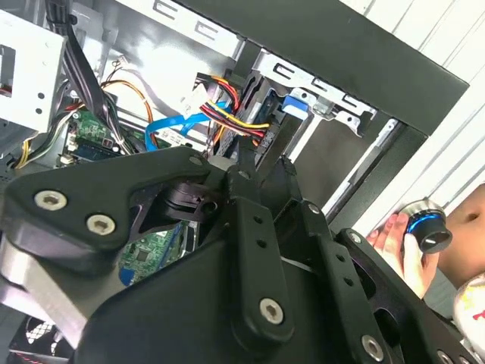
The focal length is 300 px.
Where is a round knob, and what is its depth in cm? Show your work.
Location: (427, 225)
Edges: (418, 201), (435, 252)
Size in the image = sqrt((435 - 418)**2 + (252 - 201)**2) = 54 px
Actual size ~ 7.5 cm
Distance from the camera = focal length * actual size / size in the image = 300 * 7.5 / 54 = 41.7 cm
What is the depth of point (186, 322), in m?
0.06
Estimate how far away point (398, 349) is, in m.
0.09
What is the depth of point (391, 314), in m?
0.10
